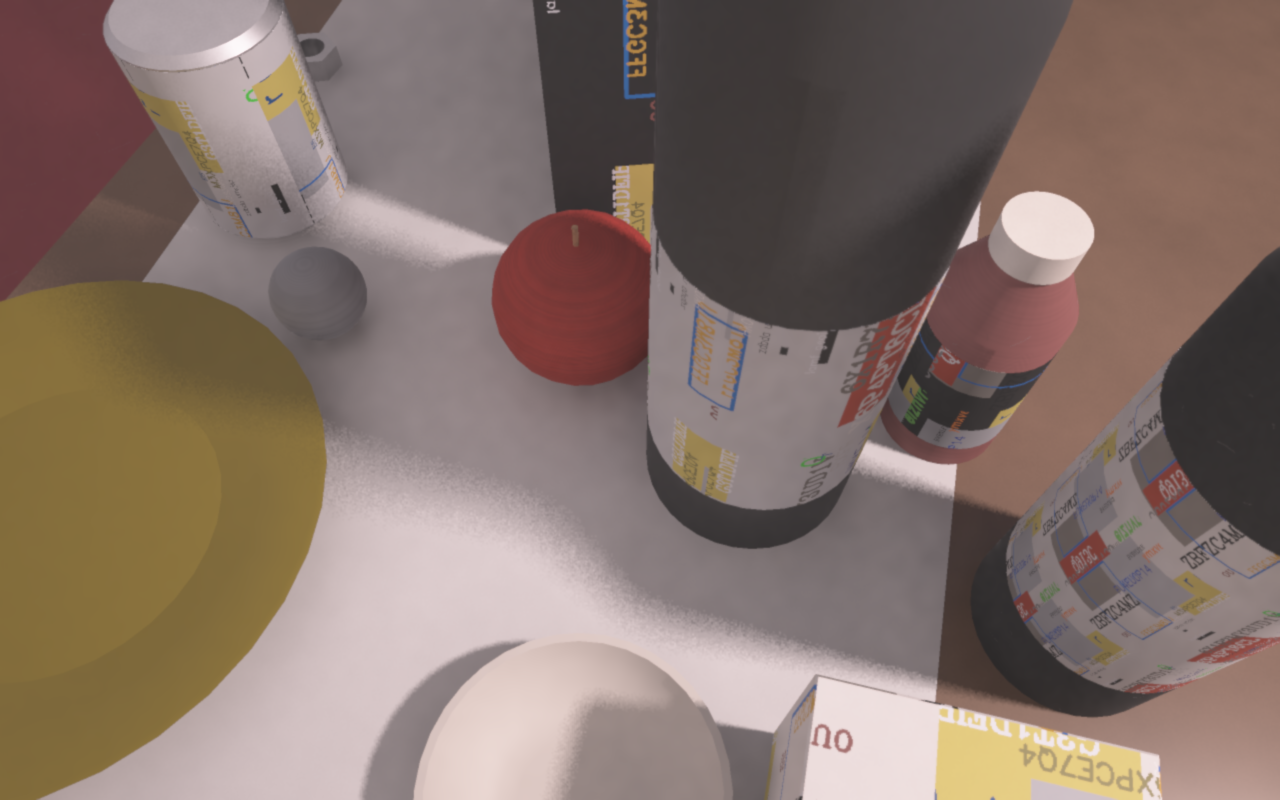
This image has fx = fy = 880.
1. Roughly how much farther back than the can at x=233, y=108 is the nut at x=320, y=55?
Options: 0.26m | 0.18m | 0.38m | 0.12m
0.12m
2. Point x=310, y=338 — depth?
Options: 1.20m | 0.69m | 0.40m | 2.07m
0.40m
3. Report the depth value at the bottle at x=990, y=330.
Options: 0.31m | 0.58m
0.31m
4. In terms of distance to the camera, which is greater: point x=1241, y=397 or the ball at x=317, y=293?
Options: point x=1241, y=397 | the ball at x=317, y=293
the ball at x=317, y=293
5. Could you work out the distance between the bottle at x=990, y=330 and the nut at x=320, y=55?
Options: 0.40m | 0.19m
0.40m
